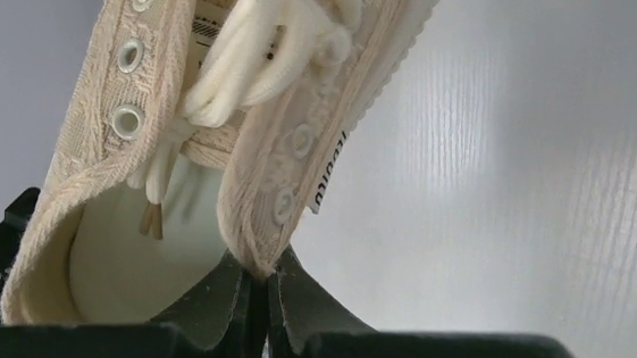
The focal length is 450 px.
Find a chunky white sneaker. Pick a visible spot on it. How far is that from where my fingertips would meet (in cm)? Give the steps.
Where the fingertips would meet: pixel (262, 237), depth ≈ 14.9 cm
Chunky white sneaker: pixel (201, 135), depth ≈ 11.0 cm
Forward = object depth − fingertip depth = 11.0 − 14.9 = -3.9 cm
Right of the fingertips ≈ -1.4 cm
Down from the fingertips ≈ -3.0 cm
Straight-line distance = √(forward² + right² + down²) = √((-3.9)² + (-1.4)² + (-3.0)²) = 5.1 cm
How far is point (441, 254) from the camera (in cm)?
31.8
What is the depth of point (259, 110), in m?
0.103
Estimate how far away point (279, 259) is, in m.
0.110
